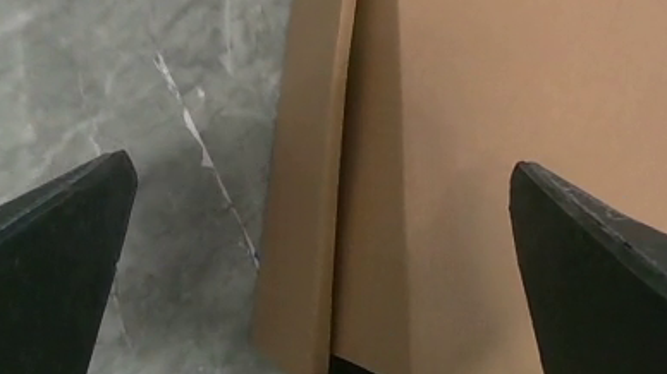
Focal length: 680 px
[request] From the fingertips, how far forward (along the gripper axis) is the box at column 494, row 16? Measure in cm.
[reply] about 7.4 cm
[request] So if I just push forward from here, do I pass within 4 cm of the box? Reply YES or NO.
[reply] NO
